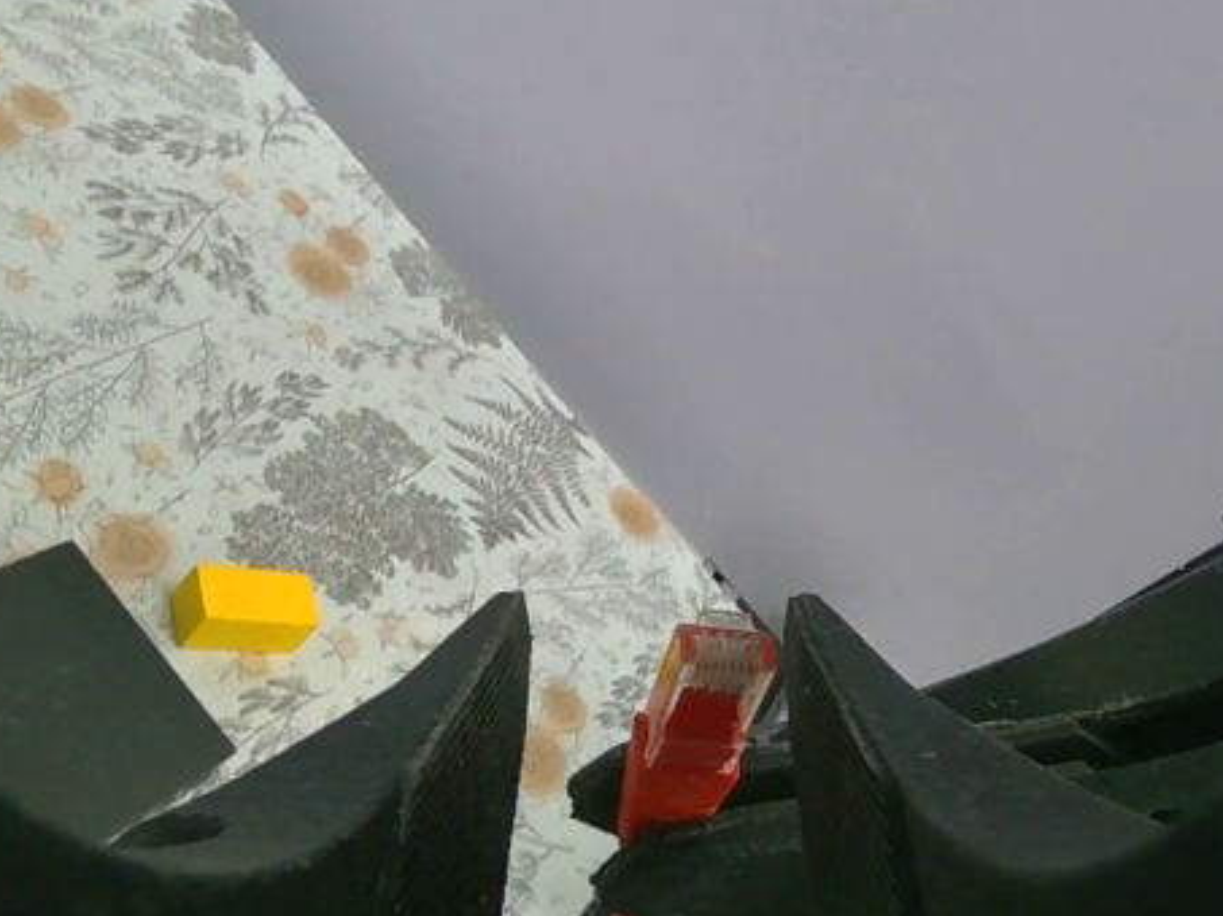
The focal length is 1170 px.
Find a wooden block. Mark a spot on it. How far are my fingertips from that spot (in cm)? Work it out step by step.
Where the fingertips would meet: at (660, 604), depth ≈ 14.9 cm
Wooden block: at (247, 609), depth ≈ 45.9 cm
Ahead = object depth - fingertip depth = 45.9 - 14.9 = 31.0 cm
Right of the fingertips ≈ -16.9 cm
Down from the fingertips ≈ 4.1 cm
Total distance = sqrt(ahead^2 + right^2 + down^2) = sqrt(31.0^2 + (-16.9)^2 + 4.1^2) = 35.5 cm
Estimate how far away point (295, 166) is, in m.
0.709
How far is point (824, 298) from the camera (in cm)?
74.9
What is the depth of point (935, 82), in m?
0.683
